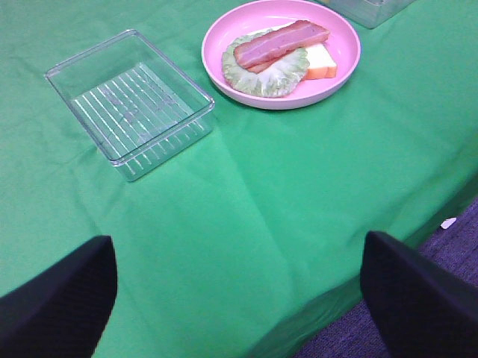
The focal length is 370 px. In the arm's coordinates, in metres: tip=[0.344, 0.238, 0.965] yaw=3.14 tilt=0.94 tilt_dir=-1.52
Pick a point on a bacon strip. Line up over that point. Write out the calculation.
Bacon strip: pixel (267, 48)
Going straight down, the gripper lands at: (249, 348)
Offset right in the picture ≈ 0.030 m
Offset up in the picture ≈ 0.352 m
Picture right, in the arm's axes = (cos(yaw), sin(yaw)) = (cos(3.14), sin(3.14)) = (-1.000, 0.002)
Picture up, in the arm's axes = (-sin(yaw), cos(yaw)) = (-0.002, -1.000)
Move = offset right · picture right + offset up · picture up = 0.030 · (-1.000, 0.002) + 0.352 · (-0.002, -1.000) = (-0.031, -0.352) m
New position = tip + move = (0.344, 0.238) + (-0.031, -0.352) = (0.313, -0.114) m
Distance to move = √((-0.031)² + (-0.352)²) = 0.353 m
Lined up before moving (within 0.02 m)? 0.353 ≥ 0.02, so no
